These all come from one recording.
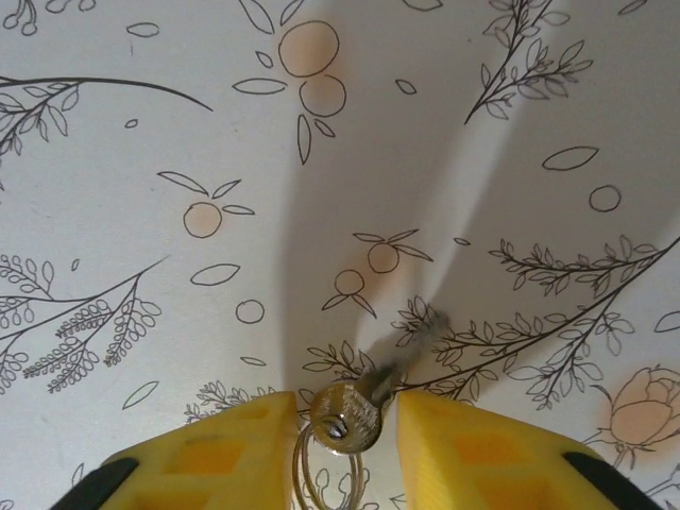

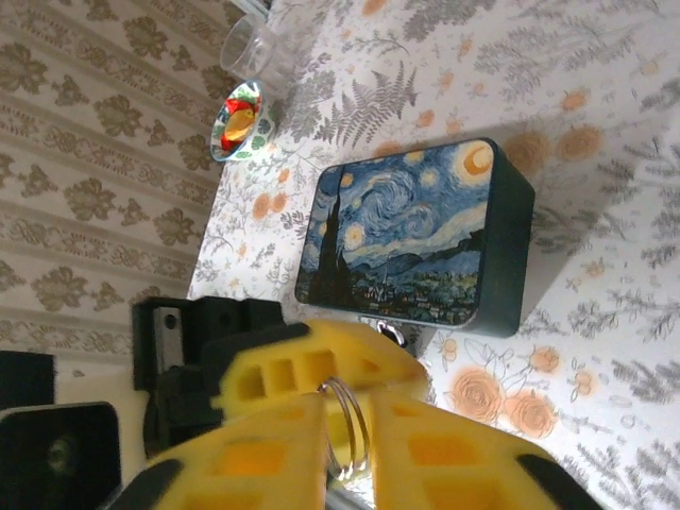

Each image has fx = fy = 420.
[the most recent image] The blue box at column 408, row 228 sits 22 centimetres from the gripper's fingertips.
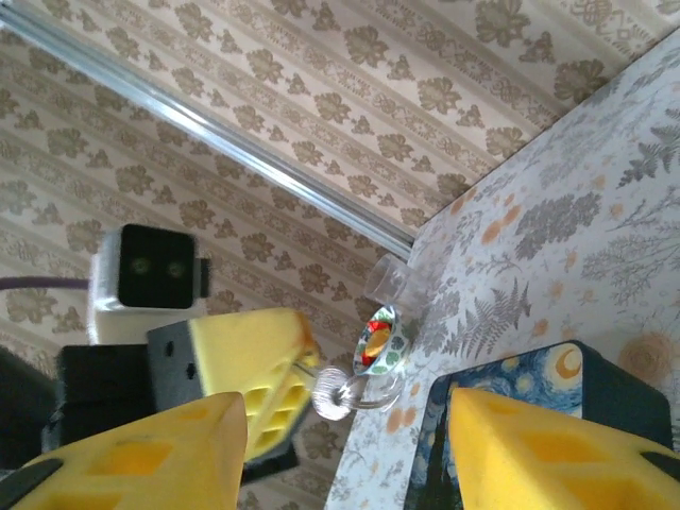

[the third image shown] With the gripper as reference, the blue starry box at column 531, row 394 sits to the right.
